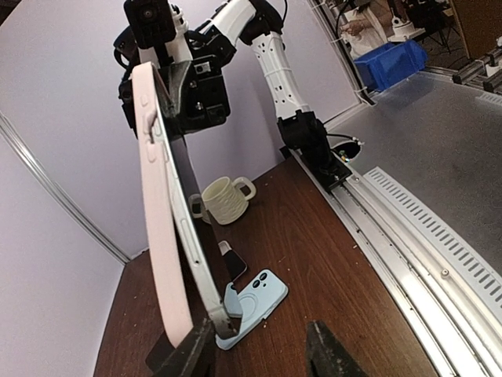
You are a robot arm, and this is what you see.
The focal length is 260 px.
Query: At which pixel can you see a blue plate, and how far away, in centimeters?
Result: not in view
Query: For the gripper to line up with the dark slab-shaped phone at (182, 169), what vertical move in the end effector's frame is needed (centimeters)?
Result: 5.0 cm up
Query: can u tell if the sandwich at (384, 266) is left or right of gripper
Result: not in view
